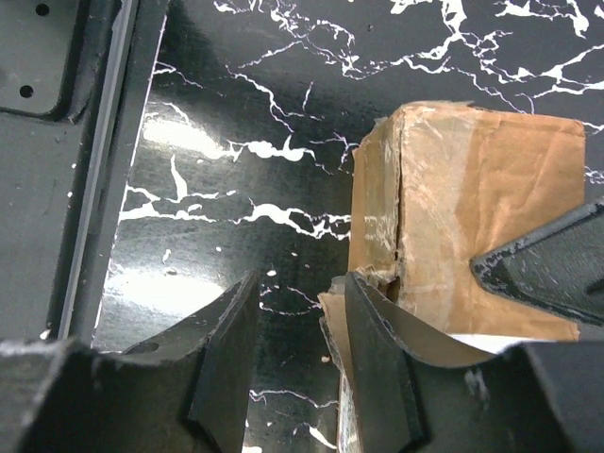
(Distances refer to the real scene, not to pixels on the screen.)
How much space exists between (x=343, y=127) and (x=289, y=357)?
0.126 metres

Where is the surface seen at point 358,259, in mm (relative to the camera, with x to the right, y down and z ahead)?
(25, 14, 180)

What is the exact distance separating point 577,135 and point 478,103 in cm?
8.1

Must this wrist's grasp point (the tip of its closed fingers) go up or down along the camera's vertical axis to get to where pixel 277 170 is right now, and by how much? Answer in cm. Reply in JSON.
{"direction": "up", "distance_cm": 5.1}

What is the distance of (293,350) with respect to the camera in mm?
194

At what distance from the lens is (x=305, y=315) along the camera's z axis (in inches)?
7.70

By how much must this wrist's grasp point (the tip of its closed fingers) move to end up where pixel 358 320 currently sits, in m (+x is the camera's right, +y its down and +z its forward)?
(0.017, 0.008, -0.039)

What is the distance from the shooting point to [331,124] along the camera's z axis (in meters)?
0.199

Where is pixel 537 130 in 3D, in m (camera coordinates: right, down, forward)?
(0.085, -0.037, 0.135)

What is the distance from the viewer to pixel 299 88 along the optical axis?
0.198m

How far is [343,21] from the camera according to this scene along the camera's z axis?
0.201 metres

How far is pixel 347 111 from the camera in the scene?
200 millimetres

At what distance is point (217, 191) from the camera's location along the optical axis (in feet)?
0.631

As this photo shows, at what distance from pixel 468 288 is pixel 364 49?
0.460ft

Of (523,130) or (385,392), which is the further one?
(523,130)

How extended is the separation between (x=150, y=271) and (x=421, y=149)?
0.142m

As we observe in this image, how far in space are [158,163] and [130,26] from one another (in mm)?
74

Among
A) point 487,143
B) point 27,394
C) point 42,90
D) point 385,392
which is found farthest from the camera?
point 42,90

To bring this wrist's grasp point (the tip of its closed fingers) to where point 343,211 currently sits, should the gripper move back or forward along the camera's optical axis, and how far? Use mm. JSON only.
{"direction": "forward", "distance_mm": 49}

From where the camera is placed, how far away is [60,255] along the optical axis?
7.22 inches

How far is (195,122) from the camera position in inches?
7.55

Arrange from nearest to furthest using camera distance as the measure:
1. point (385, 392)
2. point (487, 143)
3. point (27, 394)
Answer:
point (27, 394)
point (385, 392)
point (487, 143)

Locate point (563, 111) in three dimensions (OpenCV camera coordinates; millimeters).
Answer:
(151, -69, 213)

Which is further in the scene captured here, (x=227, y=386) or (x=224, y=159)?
(x=224, y=159)

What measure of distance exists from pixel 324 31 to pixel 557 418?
0.210m

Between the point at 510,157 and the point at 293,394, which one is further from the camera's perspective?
the point at 293,394

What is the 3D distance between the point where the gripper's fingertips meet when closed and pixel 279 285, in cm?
4.8
